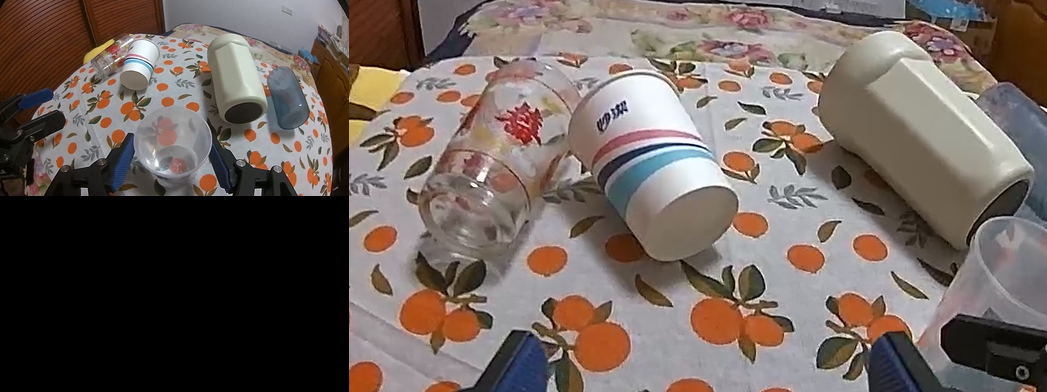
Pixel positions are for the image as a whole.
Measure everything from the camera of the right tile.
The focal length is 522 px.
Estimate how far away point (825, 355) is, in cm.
22.7
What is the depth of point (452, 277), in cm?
23.3
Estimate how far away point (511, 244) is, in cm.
25.6
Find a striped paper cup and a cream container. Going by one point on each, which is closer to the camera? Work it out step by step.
Striped paper cup: pixel (651, 172), depth ≈ 23.8 cm
Cream container: pixel (919, 147), depth ≈ 28.1 cm
Depths: 23.8 < 28.1
Closer to the camera: striped paper cup
